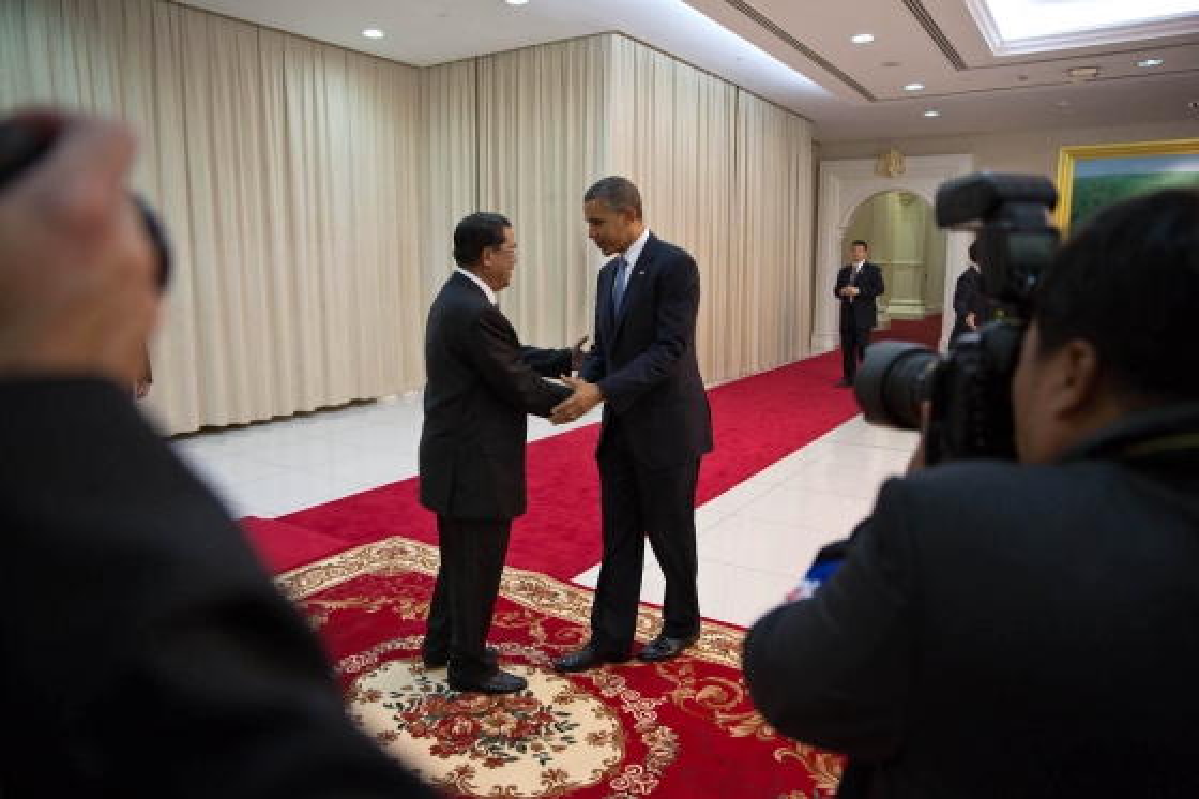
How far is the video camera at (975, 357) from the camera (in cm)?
87.6
